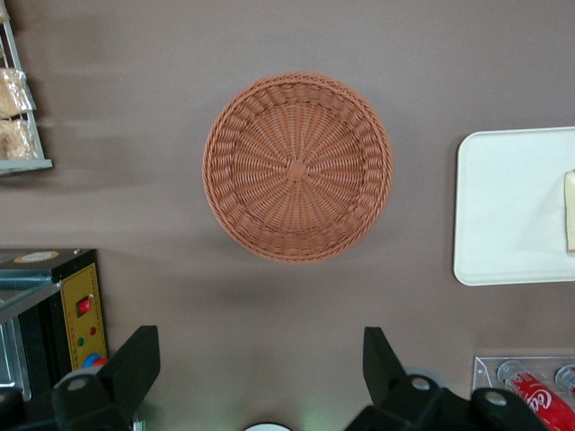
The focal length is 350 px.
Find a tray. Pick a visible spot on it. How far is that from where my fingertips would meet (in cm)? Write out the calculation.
Where the fingertips would meet: pixel (264, 331), depth ≈ 16.3 cm
Tray: pixel (503, 206), depth ≈ 59.2 cm
Ahead = object depth − fingertip depth = 59.2 − 16.3 = 42.9 cm
Right of the fingertips ≈ 37.7 cm
Down from the fingertips ≈ -7.6 cm
Total distance = √(ahead² + right² + down²) = √(42.9² + 37.7² + (-7.6)²) = 57.6 cm
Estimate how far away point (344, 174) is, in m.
0.578
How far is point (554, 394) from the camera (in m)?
0.598
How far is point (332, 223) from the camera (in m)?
0.592
